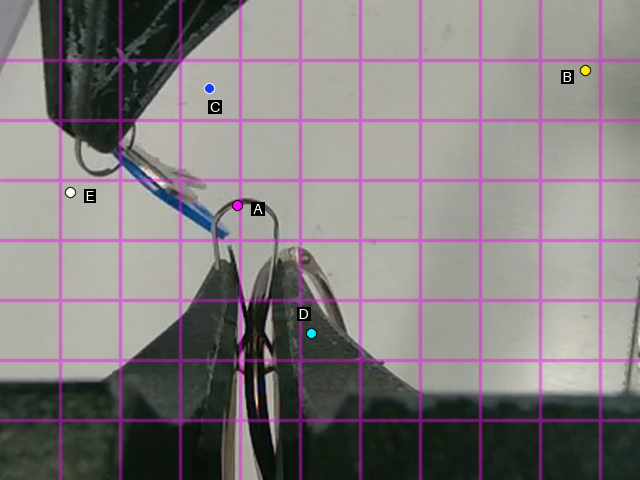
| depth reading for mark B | 50.4 centimeters. |
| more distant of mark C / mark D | Mark C. |
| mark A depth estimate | 55.7 centimeters. |
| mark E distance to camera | 63.4 centimeters. |
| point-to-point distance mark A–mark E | 20.1 centimeters. |
